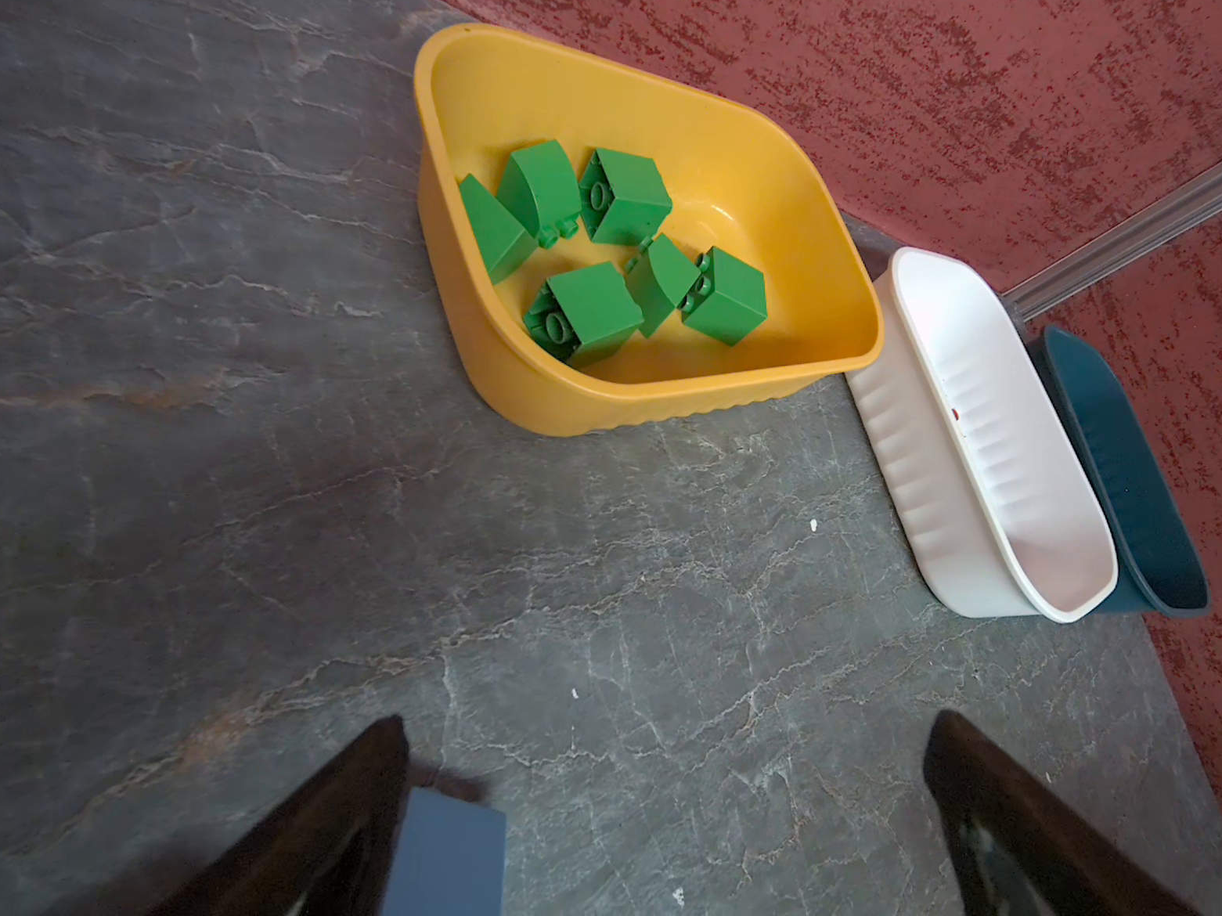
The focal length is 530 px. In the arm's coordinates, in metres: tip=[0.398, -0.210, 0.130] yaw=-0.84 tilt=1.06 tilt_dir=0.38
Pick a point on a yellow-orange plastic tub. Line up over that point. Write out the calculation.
Yellow-orange plastic tub: at (508, 91)
Going straight down, the gripper lands at: (478, 750)
Offset right in the image ≈ -0.040 m (measured in the arm's xy plane; from this camera angle, the point appears right of the landing spot)
Offset up in the image ≈ 0.246 m
Image right, in the arm's axes = (cos(yaw), sin(yaw)) = (cos(-0.84), sin(-0.84)) = (0.667, -0.745)
Image up, in the arm's axes = (-sin(yaw), cos(yaw)) = (0.745, 0.667)
Move = offset right × image right + offset up × image up = -0.040 × (0.667, -0.745) + 0.246 × (0.745, 0.667) = (0.157, 0.194) m
Goal = tip + move = (0.398, -0.210) + (0.157, 0.194) = (0.555, -0.016) m
Length of the move = √(0.157² + 0.194²) = 0.250 m
Lined up before the move (within 0.02 m)? 0.250 ≥ 0.02, so no
